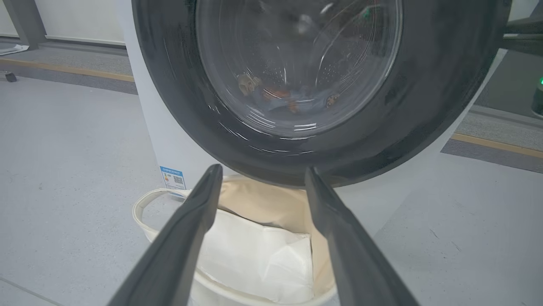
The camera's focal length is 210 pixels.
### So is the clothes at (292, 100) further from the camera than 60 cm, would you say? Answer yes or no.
no

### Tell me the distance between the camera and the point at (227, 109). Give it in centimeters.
41.8

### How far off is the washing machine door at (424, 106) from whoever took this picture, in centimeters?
29.2

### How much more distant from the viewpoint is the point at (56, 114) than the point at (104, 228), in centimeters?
44.1

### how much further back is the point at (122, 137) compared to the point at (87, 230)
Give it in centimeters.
35.4

